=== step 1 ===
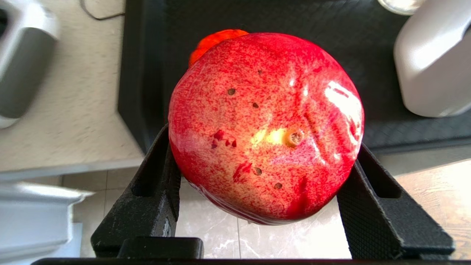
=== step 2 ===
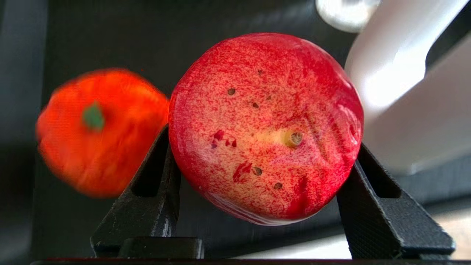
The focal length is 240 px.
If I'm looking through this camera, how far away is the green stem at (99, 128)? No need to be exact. approximately 140 mm
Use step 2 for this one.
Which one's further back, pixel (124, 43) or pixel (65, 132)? pixel (124, 43)
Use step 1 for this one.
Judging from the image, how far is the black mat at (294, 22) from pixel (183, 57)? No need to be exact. approximately 133 mm
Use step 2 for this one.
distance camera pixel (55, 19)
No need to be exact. approximately 222 mm
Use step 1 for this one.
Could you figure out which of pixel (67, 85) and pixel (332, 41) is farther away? pixel (67, 85)
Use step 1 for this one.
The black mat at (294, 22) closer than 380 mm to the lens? yes
